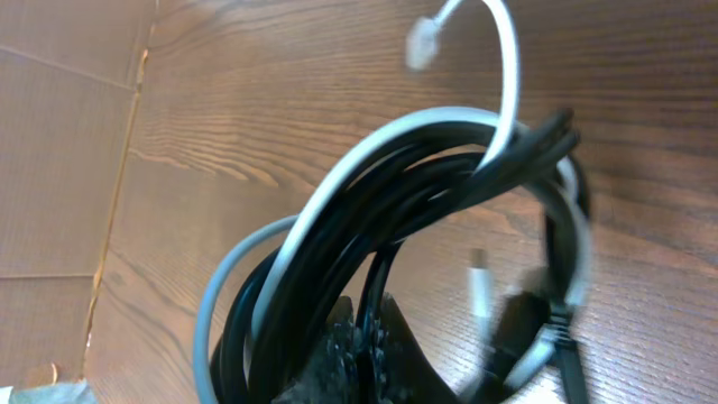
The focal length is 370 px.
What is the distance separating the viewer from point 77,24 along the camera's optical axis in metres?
0.638

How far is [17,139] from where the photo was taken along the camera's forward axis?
1.988ft

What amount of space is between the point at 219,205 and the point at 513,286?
0.366 m

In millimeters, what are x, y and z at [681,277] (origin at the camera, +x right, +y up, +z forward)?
(160, -38, 177)

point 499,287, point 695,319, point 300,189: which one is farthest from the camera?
point 300,189

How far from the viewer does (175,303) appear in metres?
0.511

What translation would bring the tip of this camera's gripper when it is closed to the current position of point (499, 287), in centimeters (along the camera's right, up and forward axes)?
(9.2, -2.1, 13.7)

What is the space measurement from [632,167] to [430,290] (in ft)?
0.469

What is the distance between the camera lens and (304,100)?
0.384 metres

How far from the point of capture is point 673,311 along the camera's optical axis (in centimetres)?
17.7

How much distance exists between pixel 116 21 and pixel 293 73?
0.511 m

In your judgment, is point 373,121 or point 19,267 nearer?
point 373,121

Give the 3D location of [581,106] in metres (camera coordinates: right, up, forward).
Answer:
(0.135, 0.056, 0.215)

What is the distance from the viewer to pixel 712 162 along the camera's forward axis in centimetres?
17.5

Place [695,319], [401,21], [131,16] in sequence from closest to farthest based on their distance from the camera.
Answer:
[695,319], [401,21], [131,16]

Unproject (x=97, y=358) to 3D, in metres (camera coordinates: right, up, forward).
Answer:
(-0.493, -0.301, 0.686)

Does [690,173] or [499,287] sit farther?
[499,287]

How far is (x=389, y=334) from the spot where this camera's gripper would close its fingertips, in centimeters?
2.0

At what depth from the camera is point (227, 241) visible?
1.455ft

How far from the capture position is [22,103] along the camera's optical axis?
604 mm

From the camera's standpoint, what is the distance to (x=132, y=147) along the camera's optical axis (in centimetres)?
70.8

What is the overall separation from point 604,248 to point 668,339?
5.0cm

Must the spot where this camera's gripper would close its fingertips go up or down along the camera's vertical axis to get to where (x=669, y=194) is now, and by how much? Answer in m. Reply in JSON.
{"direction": "up", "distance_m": 0.038}

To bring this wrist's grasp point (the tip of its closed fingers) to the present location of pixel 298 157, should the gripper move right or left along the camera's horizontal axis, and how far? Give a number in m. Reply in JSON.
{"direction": "left", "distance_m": 0.058}

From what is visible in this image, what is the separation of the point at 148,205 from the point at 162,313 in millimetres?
190

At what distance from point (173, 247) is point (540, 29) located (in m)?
0.525

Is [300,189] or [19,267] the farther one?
[19,267]
